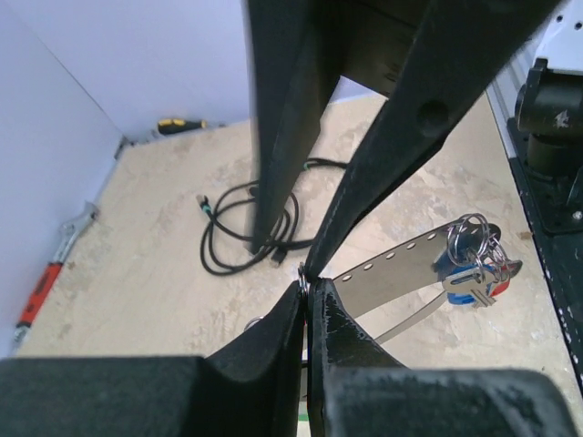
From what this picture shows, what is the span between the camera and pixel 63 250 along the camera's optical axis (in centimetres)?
70.6

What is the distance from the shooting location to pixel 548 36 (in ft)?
1.134

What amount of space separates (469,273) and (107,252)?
2.095 ft

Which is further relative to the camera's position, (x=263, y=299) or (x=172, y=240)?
(x=172, y=240)

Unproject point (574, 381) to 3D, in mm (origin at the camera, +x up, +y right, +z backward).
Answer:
(-146, 254, -322)

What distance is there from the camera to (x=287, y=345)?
0.088m

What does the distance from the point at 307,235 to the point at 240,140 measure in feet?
0.922

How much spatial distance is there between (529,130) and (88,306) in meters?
0.627

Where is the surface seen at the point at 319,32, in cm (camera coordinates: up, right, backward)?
(5.1, 0.8, -10.8)

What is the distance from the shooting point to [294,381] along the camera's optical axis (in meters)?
0.091

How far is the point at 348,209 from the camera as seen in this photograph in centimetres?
11.5

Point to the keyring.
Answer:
(485, 244)

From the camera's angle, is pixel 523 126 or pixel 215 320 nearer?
pixel 523 126

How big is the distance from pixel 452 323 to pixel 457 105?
0.360 meters

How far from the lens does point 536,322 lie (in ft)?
1.190

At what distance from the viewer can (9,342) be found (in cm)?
62.9

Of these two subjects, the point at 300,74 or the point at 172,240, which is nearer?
the point at 300,74

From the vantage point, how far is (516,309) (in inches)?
14.83
